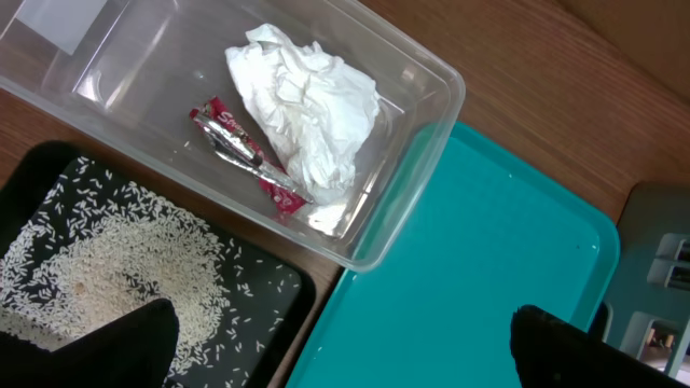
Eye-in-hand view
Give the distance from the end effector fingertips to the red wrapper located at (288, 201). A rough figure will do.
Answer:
roughly 25 cm
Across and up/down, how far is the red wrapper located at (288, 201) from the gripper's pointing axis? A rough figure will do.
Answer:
left by 6 cm / down by 8 cm
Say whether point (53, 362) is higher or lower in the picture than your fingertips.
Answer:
lower
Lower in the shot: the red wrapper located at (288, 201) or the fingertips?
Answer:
the fingertips
